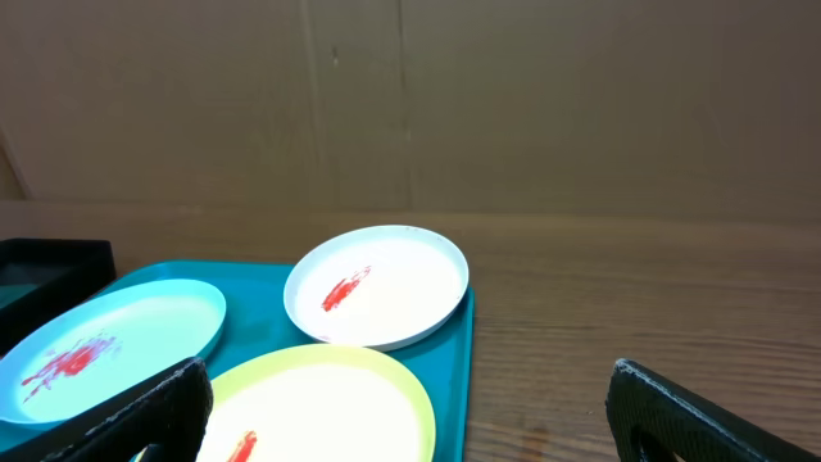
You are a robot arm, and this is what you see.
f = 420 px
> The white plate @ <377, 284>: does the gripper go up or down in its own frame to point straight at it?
down
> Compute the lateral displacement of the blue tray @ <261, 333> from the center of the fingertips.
14.3 centimeters left
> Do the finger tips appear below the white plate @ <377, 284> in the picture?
yes
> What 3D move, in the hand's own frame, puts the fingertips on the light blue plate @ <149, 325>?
26.4 centimeters left / 19.2 centimeters down / 26.8 centimeters forward
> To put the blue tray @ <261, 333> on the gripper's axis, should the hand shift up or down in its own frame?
down
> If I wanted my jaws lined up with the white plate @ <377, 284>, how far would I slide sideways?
3.3 centimeters left
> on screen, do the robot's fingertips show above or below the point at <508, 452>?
above
